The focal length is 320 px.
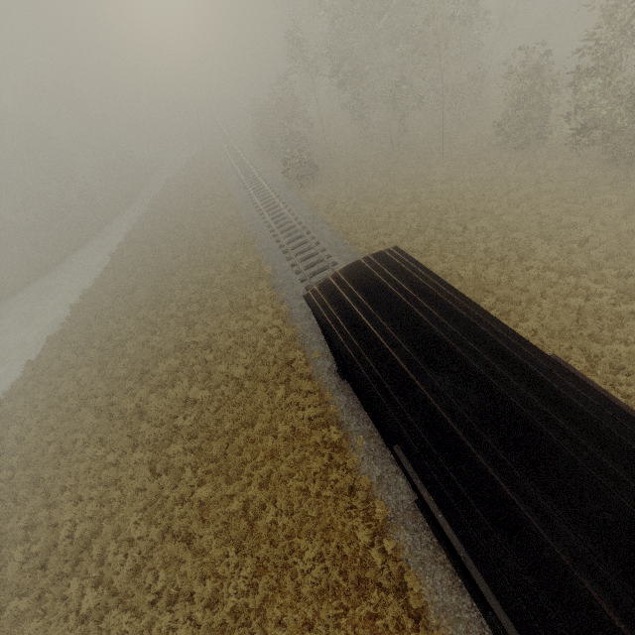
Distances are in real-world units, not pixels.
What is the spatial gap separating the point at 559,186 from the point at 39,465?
31565mm

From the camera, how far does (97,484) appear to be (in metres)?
14.2

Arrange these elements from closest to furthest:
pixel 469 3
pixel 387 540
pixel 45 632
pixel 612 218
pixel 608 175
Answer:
pixel 387 540, pixel 45 632, pixel 612 218, pixel 608 175, pixel 469 3

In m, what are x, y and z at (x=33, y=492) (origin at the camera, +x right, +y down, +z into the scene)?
(-13.49, 8.31, 15.06)

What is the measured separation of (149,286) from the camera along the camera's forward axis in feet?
85.3

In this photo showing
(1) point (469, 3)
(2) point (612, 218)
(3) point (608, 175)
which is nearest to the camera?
(2) point (612, 218)

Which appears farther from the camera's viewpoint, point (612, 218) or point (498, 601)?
point (612, 218)

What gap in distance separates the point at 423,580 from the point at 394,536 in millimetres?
1209

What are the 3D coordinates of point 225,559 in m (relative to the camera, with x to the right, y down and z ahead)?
(-2.98, 7.85, 10.32)

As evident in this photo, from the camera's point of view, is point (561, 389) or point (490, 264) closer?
point (561, 389)

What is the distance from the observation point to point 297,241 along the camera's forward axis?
22500mm

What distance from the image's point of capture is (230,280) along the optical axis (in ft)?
74.5

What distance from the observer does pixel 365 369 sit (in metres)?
7.35

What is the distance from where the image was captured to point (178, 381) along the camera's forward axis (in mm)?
16797

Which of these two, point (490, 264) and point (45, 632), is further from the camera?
point (490, 264)

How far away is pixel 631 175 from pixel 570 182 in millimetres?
2603

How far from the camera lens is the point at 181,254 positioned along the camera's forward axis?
29.2m

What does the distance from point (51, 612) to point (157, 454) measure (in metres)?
5.59

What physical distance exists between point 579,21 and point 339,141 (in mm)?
30477
